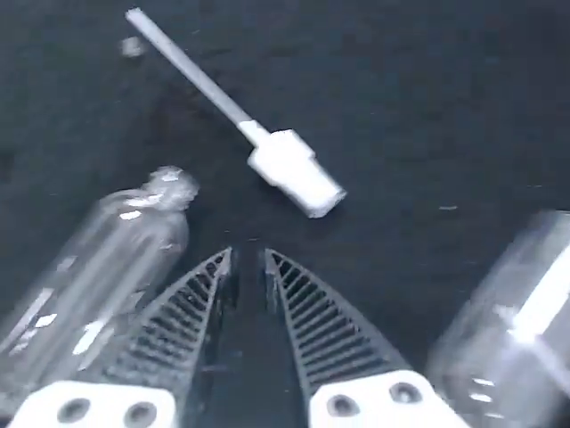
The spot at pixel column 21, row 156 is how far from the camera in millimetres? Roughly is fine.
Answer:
approximately 220 millimetres
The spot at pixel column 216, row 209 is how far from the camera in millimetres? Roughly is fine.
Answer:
approximately 208 millimetres
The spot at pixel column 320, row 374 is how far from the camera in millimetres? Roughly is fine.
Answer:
approximately 85 millimetres
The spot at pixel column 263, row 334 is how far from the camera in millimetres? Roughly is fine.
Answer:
approximately 190 millimetres
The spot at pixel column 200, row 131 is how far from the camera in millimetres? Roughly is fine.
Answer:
approximately 220 millimetres
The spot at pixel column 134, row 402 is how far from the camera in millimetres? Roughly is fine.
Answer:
approximately 73 millimetres
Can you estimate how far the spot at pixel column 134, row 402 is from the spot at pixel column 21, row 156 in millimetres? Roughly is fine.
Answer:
approximately 197 millimetres
